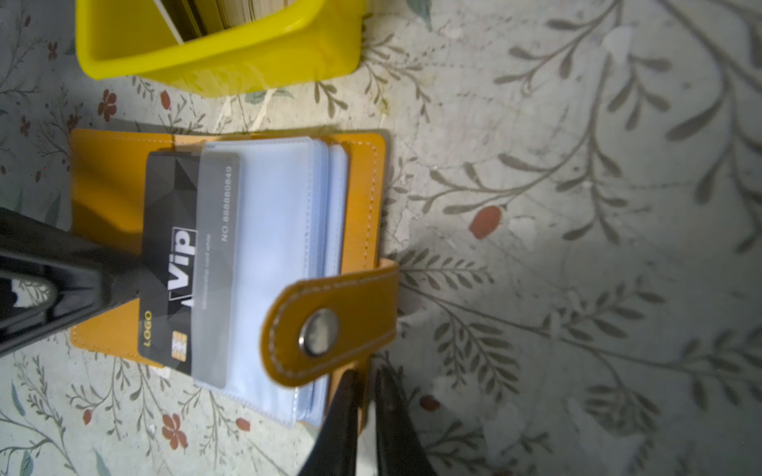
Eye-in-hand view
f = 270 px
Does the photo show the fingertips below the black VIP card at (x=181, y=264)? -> yes
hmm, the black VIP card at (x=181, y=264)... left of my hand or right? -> left
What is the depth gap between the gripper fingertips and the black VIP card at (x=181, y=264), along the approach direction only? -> approx. 0.034 metres
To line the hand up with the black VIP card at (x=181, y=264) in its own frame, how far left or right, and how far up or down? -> left 0.077 metres, up 0.026 metres
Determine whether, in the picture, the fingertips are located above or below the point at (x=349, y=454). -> above
